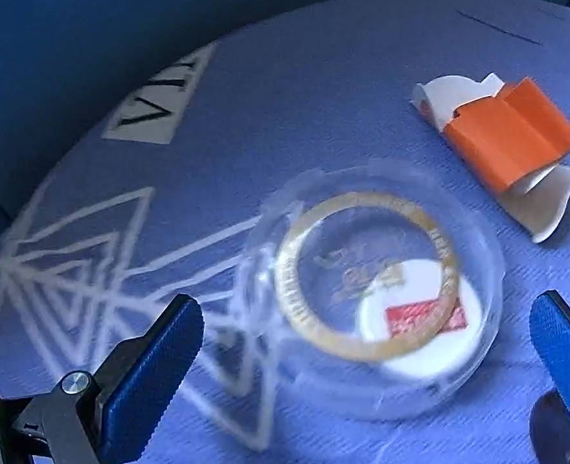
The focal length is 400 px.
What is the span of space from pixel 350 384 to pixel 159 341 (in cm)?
6.1

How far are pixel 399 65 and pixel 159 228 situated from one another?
5.28 inches

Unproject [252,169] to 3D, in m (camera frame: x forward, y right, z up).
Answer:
(0.159, -0.013, 0.025)

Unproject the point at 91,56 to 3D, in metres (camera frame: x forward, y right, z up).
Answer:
(0.177, -0.106, 0.086)

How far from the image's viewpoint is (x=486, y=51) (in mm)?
180

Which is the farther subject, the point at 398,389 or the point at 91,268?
the point at 91,268

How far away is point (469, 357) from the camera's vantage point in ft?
0.367

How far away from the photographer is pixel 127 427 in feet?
0.246

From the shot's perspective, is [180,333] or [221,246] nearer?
[180,333]

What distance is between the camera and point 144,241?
0.491 ft

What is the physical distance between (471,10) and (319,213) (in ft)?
0.561

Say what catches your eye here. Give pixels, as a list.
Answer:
- clear plastic lid (387, 287)

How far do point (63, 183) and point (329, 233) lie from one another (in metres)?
0.125

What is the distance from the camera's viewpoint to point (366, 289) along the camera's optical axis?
0.122m

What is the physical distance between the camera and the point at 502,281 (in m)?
0.128

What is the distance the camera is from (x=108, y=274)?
0.145m

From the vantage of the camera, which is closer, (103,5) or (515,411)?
(515,411)

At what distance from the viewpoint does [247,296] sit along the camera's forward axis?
0.449ft
